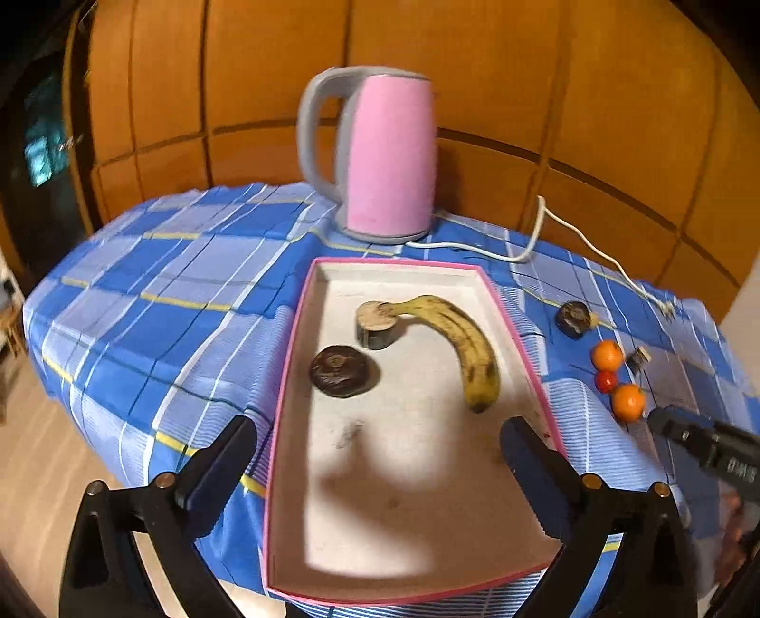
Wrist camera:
The dark round fruit @ (338, 370) is roughly 1.7 inches across.
The pink kettle appears at a camera distance of 13.2 inches.
Between the dark round fruit @ (338, 370) and the grey handle @ (333, 82), the object deeper in the scene is the grey handle.
